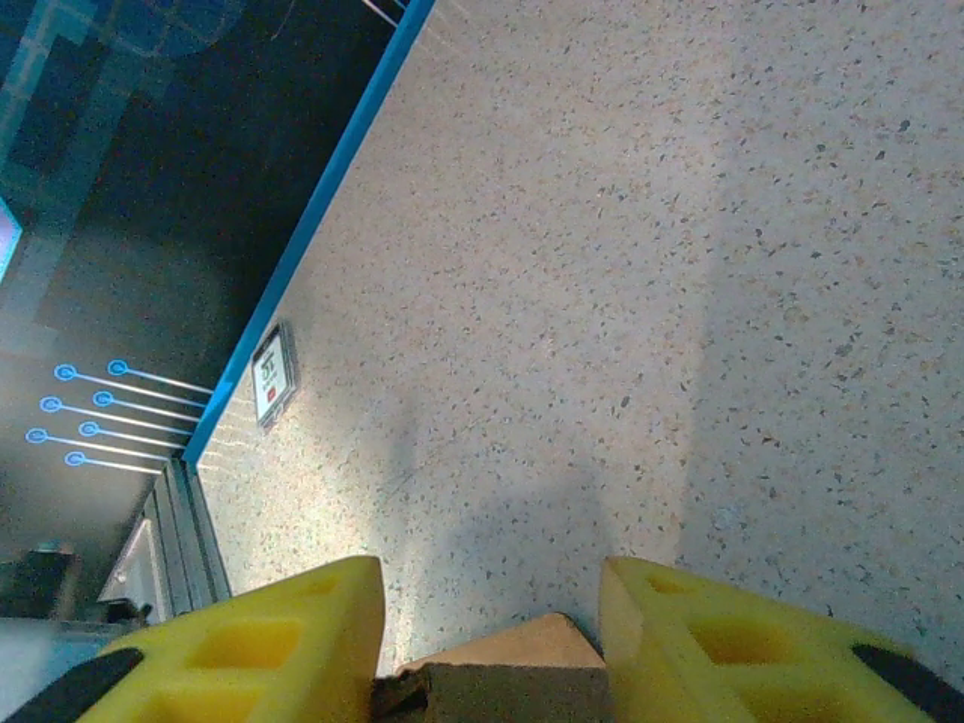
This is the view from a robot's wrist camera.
[INFO] lateral move to align with the small label: left by 7.1 inches
[INFO] jaw tips to the small label forward along the approach axis: 14.6 inches
